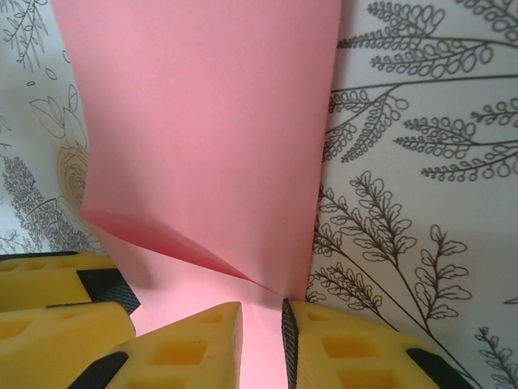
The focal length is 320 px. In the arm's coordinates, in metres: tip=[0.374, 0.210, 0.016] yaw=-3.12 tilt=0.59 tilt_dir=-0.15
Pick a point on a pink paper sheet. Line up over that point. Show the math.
Pink paper sheet: pixel (205, 92)
Spot straight below the gripper: (271, 308)
Offset right in the image ≈ -0.018 m
Offset up in the image ≈ 0.062 m
Image right, in the arm's axes = (cos(yaw), sin(yaw)) = (cos(-3.12), sin(-3.12)) = (-1.000, -0.022)
Image up, in the arm's axes = (-sin(yaw), cos(yaw)) = (0.022, -1.000)
Move = offset right × image right + offset up × image up = -0.018 × (-1.000, -0.022) + 0.062 × (0.022, -1.000) = (0.019, -0.062) m
New position = tip + move = (0.374, 0.210) + (0.019, -0.062) = (0.393, 0.148) m
Length of the move = √(0.019² + (-0.062)²) = 0.065 m
Lined up to begin with (within 0.02 m)? 0.065 ≥ 0.02, so no
